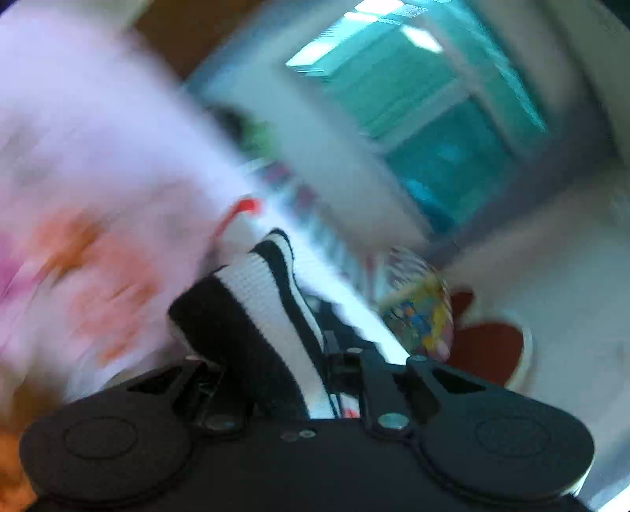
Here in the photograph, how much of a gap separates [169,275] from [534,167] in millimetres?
2231

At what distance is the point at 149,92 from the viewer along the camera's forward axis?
341 millimetres

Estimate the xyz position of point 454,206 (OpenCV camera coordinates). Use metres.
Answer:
(1.051, -0.445, 1.888)

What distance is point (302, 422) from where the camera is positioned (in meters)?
0.061

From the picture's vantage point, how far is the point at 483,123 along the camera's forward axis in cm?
158.6

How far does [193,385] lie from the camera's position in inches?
3.03

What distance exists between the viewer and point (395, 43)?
1.425 meters

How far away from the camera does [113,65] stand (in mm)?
289

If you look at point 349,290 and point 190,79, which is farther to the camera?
point 190,79

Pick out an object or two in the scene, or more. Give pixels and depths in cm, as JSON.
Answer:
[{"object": "pink floral sheet", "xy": [79, 197], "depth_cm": 16.8}]

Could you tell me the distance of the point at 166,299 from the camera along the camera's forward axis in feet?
0.653

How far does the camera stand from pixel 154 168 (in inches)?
10.52

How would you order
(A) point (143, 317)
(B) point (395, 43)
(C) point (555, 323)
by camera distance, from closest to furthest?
(A) point (143, 317)
(C) point (555, 323)
(B) point (395, 43)

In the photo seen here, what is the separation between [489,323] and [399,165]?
1167mm

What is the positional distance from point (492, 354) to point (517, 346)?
0.503 feet

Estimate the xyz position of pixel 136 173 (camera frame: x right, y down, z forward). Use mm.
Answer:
(-165, -92, 239)

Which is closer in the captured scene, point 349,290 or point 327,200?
point 349,290

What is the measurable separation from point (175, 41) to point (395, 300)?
215.3 centimetres
